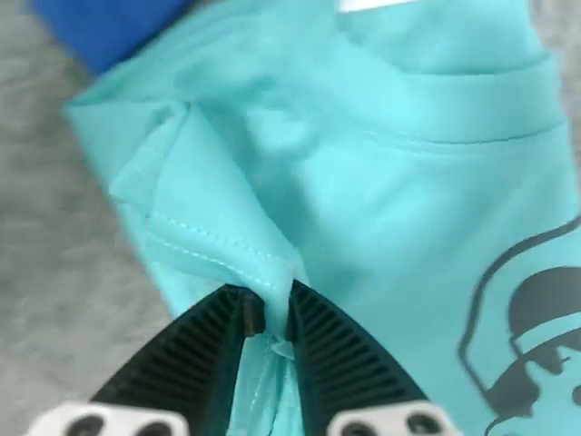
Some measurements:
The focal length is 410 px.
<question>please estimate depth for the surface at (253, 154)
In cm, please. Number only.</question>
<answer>13.2</answer>
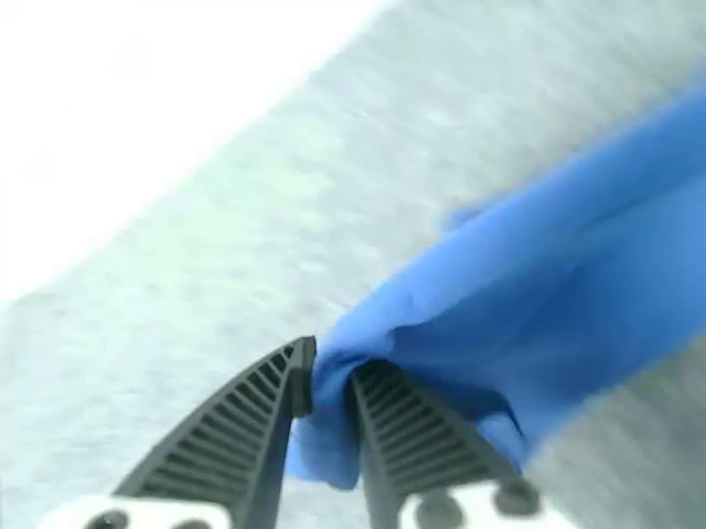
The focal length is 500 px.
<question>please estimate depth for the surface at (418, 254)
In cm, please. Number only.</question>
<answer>37.2</answer>
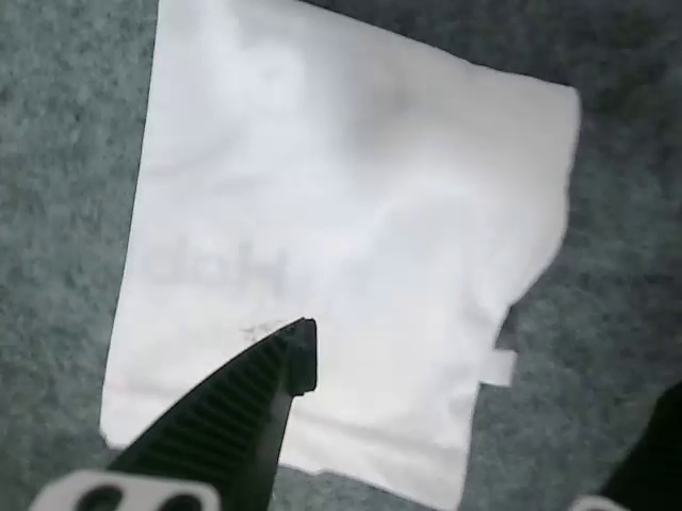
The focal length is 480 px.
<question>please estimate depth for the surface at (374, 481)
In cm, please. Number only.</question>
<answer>22.7</answer>
